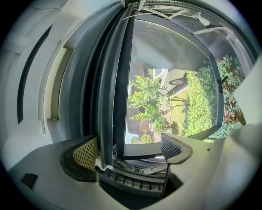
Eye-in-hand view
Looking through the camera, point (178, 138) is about 2.2in away.
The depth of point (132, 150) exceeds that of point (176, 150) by 3.2in.
